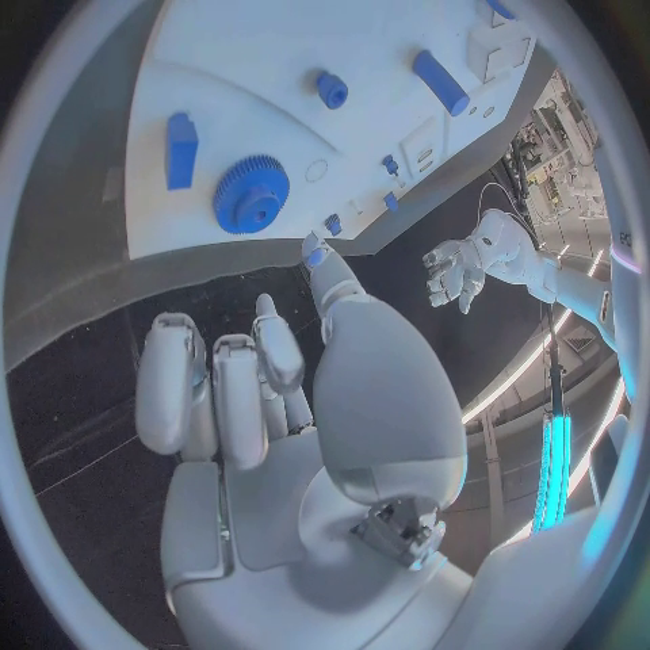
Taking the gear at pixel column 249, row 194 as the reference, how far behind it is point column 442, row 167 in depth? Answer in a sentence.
Subtracting the depth of the gear at pixel column 249, row 194 from that of point column 442, row 167 gives 15.1 cm.

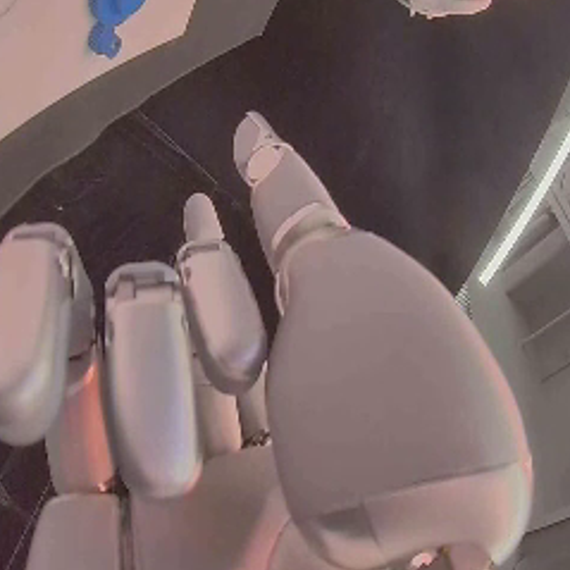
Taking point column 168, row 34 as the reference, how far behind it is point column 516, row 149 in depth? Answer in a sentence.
Subtracting the depth of point column 168, row 34 from that of point column 516, row 149 gives 73.8 cm.

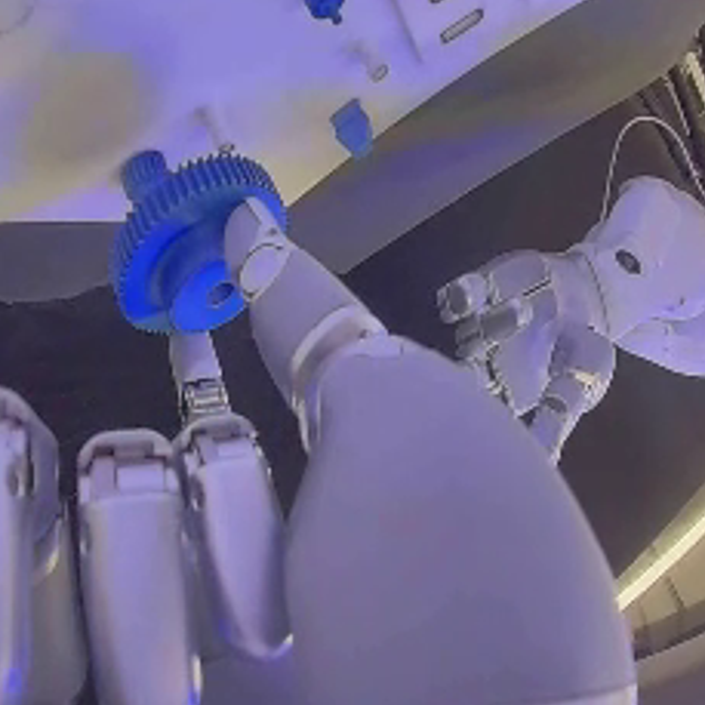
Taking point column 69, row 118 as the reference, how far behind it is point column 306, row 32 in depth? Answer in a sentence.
Subtracting the depth of point column 69, row 118 from that of point column 306, row 32 gives 3.7 cm.

